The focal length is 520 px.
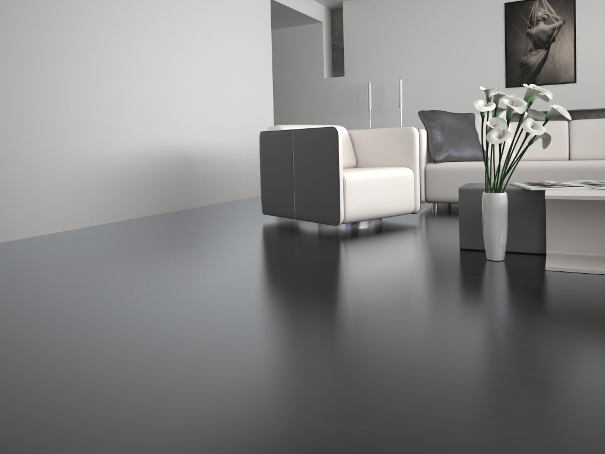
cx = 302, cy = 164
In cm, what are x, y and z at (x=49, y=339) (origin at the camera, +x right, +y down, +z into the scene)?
(-74, 51, 153)

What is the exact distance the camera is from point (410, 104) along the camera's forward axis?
22.1 ft

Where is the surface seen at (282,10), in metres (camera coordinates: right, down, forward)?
(-0.26, -1.95, 6.60)

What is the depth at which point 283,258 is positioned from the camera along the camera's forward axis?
254 cm

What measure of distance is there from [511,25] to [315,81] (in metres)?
2.63

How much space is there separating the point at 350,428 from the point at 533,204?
1810mm

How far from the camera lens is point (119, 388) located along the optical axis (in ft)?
3.94

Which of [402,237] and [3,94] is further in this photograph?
[3,94]

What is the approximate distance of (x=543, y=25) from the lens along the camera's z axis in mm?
5970

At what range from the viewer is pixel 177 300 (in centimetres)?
188

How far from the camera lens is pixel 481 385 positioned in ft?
3.84

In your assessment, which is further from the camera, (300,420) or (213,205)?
(213,205)

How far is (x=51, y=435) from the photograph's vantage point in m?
1.01

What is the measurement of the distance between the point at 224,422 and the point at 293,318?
630mm

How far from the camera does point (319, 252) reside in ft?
8.71

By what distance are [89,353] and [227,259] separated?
3.79 ft

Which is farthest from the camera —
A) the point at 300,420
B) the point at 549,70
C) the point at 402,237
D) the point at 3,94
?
the point at 549,70

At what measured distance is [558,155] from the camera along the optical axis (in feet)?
14.0

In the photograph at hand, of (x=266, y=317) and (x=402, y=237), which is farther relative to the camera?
(x=402, y=237)

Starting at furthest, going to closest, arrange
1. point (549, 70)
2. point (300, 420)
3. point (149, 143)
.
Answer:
point (549, 70)
point (149, 143)
point (300, 420)

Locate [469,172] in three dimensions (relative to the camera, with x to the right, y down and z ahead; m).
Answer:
(1.30, 0.06, 4.05)

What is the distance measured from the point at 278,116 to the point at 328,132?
14.9 feet

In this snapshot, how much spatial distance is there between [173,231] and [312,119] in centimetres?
421
